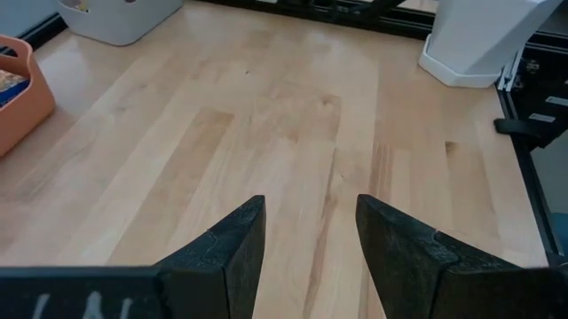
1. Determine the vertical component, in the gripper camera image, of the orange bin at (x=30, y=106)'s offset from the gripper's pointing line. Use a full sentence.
In the gripper frame, the vertical correction needed to align with the orange bin is 0.003 metres up.
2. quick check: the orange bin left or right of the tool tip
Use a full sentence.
The side of the gripper that the orange bin is on is the left.
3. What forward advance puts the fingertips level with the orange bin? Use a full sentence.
The orange bin lies ahead of the gripper tips, along the gripper axis, by 0.237 metres.
